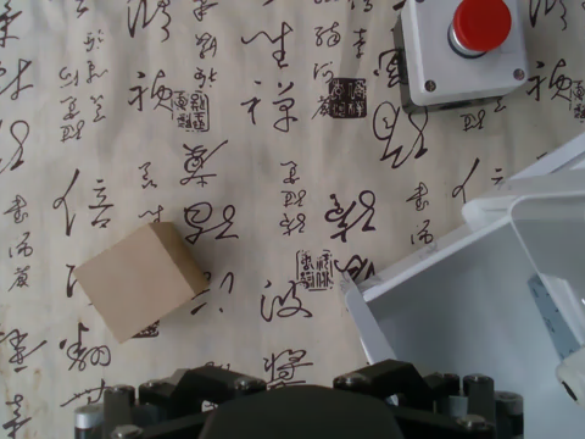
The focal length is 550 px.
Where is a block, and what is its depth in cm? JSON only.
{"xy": [141, 278], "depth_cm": 34.4}
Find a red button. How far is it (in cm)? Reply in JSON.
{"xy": [485, 34], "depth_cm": 31.5}
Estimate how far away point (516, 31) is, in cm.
34.1
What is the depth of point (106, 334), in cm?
39.5
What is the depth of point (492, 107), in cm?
40.4
